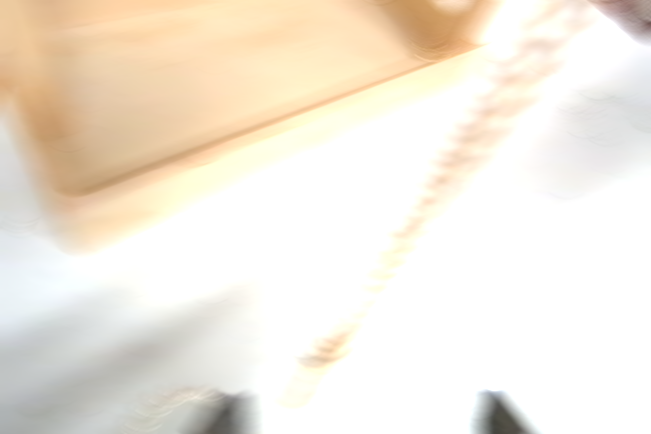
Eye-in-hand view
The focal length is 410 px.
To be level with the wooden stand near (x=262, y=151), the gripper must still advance 15 cm.
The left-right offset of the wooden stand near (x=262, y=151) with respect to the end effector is 5 cm left.
